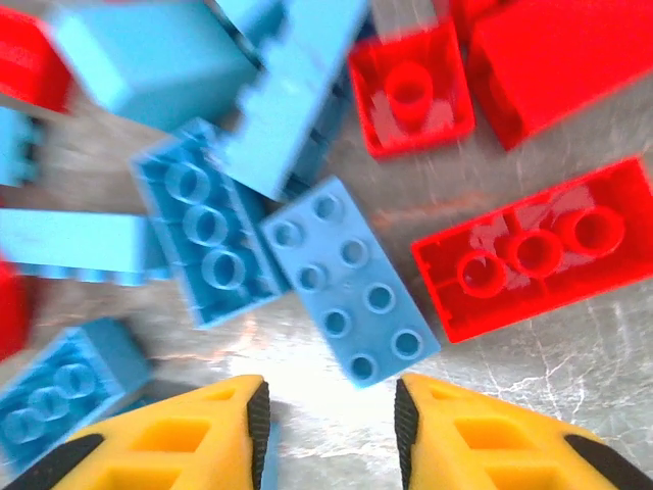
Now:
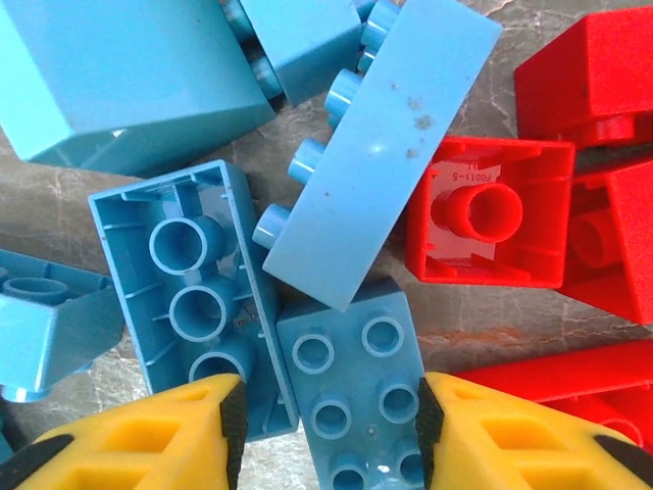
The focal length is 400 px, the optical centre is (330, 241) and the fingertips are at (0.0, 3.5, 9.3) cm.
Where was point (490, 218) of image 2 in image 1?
[411, 92]
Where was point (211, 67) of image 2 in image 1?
[201, 42]
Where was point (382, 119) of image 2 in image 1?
[289, 64]
